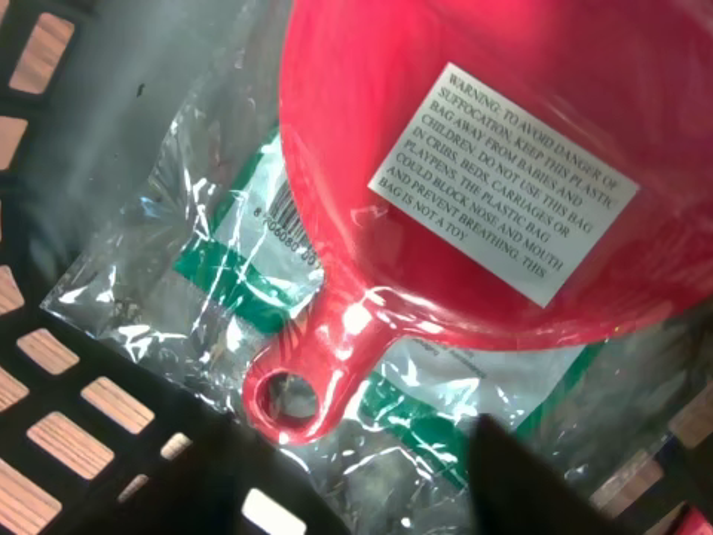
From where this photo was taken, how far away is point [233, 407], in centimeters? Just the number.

19.6

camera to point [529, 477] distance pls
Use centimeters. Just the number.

6.7

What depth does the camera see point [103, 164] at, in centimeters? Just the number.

20.4

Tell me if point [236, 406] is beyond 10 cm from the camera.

yep

